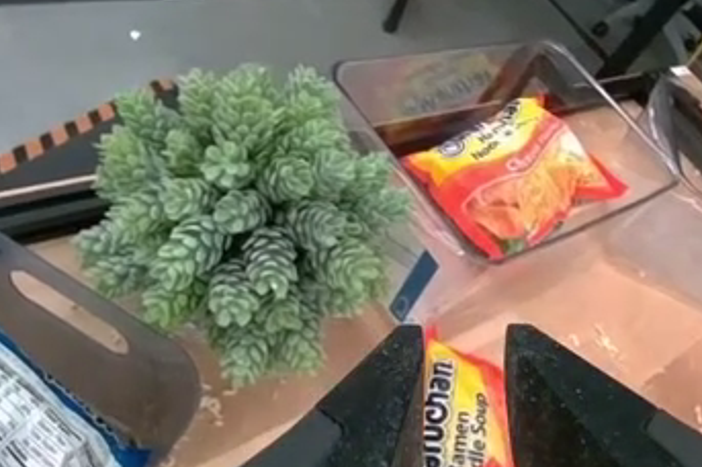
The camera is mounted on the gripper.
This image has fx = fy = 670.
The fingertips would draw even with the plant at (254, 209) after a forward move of 168 mm.
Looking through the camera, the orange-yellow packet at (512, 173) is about 505 mm away.
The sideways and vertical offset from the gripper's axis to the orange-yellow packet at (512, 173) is 75 mm right and 73 mm down.
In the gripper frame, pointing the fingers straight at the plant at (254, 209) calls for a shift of 71 mm left and 30 mm down.
